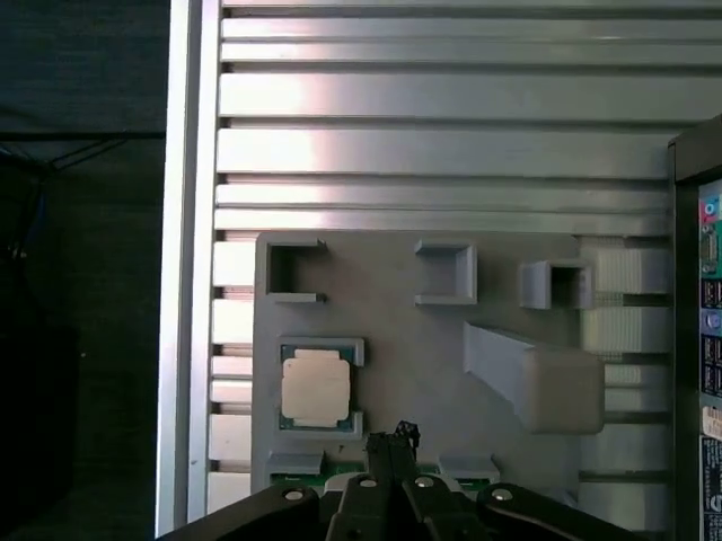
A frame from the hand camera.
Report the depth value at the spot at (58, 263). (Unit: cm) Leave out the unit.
117.9
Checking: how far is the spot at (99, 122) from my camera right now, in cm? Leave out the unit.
119.5
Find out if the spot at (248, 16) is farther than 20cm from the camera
yes
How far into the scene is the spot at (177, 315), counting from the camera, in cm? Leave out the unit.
31.0
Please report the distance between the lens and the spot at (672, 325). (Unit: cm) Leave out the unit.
28.8
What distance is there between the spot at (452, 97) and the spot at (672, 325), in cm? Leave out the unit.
21.0
